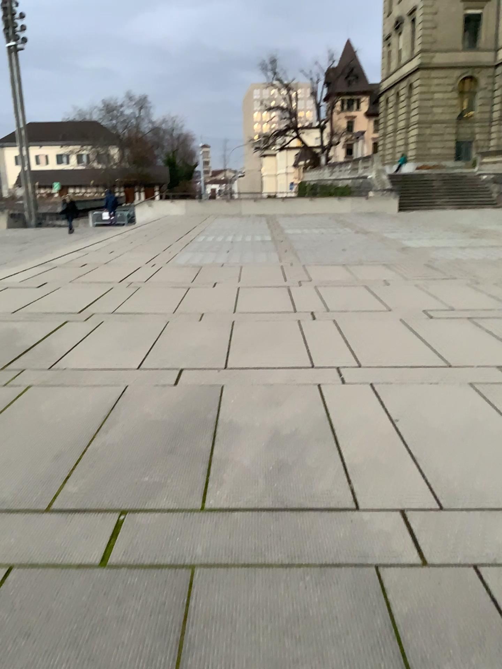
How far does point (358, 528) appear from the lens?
2500 millimetres

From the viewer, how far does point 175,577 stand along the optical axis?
2189mm

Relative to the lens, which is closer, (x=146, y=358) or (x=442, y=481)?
(x=442, y=481)

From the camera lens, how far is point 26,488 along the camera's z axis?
2.84 metres

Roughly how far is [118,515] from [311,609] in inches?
41.0

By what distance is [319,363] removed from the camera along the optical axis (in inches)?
188

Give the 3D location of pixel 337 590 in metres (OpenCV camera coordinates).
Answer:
(0.33, 1.01, 2.12)

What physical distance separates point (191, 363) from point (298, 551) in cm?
259

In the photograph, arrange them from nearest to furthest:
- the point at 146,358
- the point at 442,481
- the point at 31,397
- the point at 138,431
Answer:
the point at 442,481 < the point at 138,431 < the point at 31,397 < the point at 146,358

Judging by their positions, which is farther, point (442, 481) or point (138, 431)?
point (138, 431)

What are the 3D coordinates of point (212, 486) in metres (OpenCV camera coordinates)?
(-0.20, 0.82, 2.87)

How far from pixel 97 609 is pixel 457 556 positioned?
1.45 meters

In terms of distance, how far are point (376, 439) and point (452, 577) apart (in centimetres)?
122

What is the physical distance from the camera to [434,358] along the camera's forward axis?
480cm

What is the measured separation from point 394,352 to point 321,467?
2.20 m

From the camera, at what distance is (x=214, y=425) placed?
3.57 meters

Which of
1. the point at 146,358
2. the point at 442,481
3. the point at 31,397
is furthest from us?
the point at 146,358

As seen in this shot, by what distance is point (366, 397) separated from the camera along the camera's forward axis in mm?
4043

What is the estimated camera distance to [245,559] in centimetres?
230

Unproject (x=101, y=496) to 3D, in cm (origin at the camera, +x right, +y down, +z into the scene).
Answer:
(-74, 84, 276)

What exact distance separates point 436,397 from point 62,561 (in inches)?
109

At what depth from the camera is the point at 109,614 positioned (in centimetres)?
200
